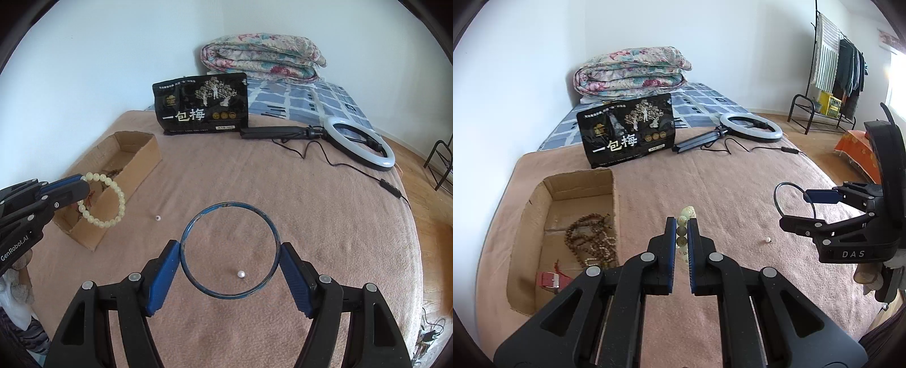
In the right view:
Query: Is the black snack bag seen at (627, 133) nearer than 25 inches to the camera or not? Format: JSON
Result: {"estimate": true}
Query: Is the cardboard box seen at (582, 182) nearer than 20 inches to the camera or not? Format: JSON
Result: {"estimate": true}
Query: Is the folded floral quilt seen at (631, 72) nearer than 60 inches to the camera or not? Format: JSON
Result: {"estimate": true}
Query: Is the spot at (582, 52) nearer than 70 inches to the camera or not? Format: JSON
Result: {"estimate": true}
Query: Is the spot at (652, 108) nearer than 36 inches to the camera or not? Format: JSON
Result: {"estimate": true}
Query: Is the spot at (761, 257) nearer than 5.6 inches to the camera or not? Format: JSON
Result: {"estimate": false}
